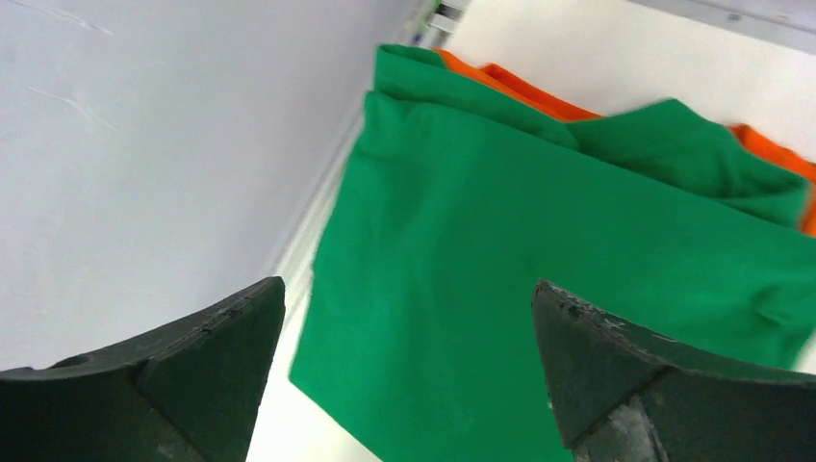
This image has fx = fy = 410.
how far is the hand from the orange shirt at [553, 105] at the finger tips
Around 18.4 cm
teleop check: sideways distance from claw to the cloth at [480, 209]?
4.5 cm right
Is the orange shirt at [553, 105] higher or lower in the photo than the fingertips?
Higher
